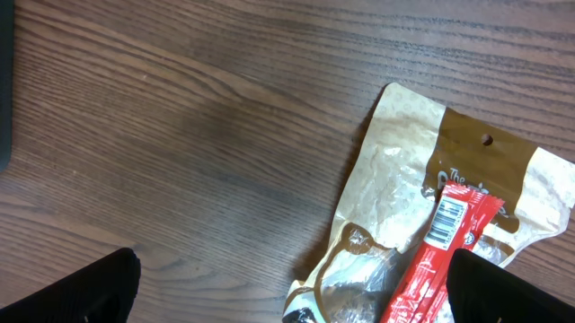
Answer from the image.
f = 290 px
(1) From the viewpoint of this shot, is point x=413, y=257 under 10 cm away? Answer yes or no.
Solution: no
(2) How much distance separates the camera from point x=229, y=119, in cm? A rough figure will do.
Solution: 21 cm
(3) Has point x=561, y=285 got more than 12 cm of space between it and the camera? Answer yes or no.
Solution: yes
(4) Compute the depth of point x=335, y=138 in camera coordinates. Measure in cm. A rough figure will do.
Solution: 21 cm
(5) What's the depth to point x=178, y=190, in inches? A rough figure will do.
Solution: 9 in
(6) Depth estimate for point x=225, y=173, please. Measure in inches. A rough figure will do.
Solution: 9 in
